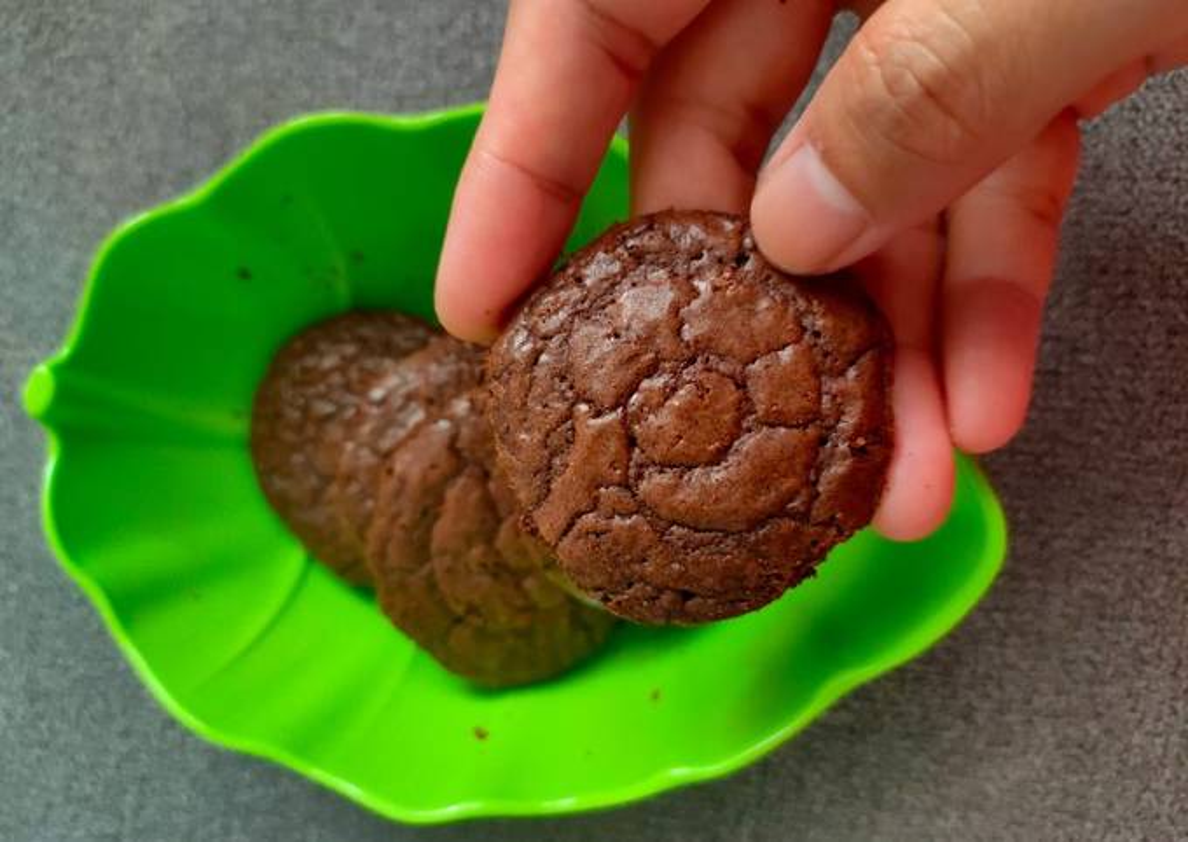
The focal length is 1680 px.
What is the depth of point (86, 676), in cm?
35.0
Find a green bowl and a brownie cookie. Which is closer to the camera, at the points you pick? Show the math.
Green bowl: at (332, 638), depth ≈ 33.6 cm
Brownie cookie: at (690, 418), depth ≈ 24.6 cm
Compare the depths: 24.6 < 33.6
Answer: brownie cookie
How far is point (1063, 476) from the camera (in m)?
0.328
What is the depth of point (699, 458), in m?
0.246
